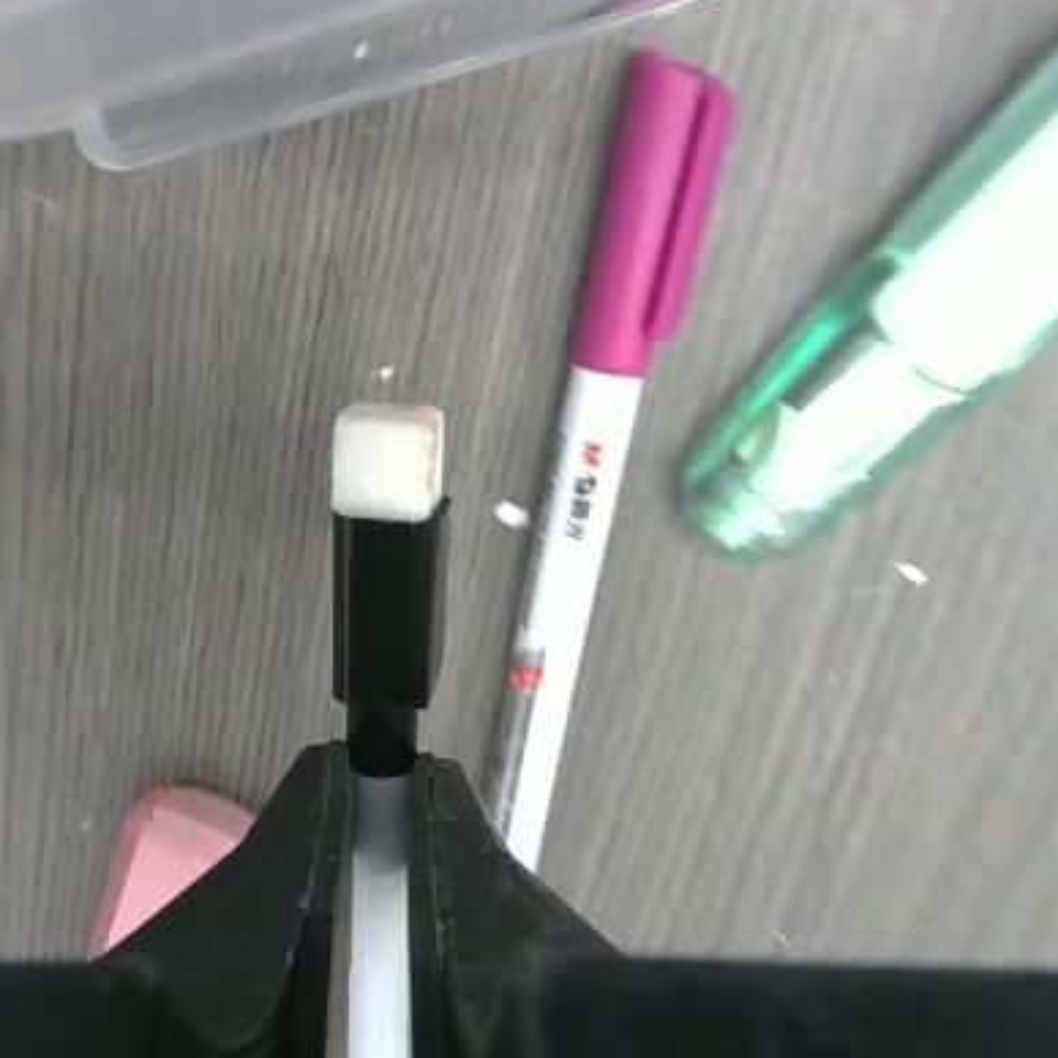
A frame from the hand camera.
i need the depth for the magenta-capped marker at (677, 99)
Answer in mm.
Roughly 150 mm from the viewpoint.
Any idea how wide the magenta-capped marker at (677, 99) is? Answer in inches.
Probably around 0.5 in.
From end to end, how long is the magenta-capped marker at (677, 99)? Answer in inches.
About 1.6 in, I think.
